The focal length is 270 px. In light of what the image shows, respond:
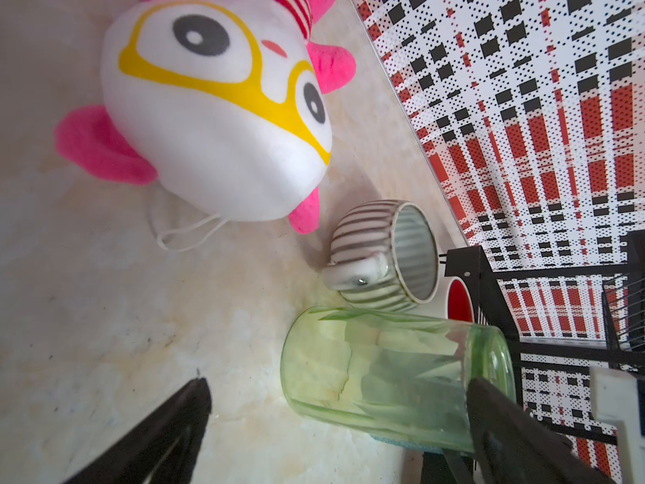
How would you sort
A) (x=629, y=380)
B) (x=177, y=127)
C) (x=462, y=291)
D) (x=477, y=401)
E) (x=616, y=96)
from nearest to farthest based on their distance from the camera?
(x=477, y=401)
(x=177, y=127)
(x=629, y=380)
(x=462, y=291)
(x=616, y=96)

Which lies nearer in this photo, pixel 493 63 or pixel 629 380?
pixel 629 380

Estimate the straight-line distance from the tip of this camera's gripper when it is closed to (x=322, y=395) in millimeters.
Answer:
97

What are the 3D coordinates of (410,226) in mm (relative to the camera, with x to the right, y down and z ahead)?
(85, -14, 259)

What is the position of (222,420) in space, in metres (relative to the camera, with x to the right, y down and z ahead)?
(-0.061, 0.103, 0.171)

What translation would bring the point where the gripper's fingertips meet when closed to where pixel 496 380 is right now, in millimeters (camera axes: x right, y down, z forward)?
(84, 17, 40)

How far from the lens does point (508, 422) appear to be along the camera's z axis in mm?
71

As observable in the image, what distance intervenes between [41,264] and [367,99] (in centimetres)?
35.0

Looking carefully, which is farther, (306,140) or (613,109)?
(613,109)

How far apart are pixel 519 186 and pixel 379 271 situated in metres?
0.504

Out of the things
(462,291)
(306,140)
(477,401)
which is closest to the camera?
(477,401)

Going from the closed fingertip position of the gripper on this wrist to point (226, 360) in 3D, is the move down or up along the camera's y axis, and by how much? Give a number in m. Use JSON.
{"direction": "down", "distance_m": 0.021}

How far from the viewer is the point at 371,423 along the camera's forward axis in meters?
0.162

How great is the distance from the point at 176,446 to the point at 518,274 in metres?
0.405

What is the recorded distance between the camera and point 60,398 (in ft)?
0.408

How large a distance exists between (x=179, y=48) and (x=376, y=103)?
0.319 metres

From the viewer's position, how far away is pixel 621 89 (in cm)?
36.3

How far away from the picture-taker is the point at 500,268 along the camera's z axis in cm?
71.8

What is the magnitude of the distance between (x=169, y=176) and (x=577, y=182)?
2.133 ft

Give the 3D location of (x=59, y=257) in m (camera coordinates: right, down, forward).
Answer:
(-0.120, 0.007, 0.130)

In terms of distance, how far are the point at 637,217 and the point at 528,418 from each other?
0.678 metres

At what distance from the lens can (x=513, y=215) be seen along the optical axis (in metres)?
0.584

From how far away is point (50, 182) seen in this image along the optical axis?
0.132 m

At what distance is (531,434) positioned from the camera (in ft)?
0.214

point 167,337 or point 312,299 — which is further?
point 312,299

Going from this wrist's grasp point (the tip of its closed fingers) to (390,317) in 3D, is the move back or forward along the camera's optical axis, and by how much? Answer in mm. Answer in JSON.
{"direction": "forward", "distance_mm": 84}

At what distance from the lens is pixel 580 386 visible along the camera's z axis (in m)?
0.731
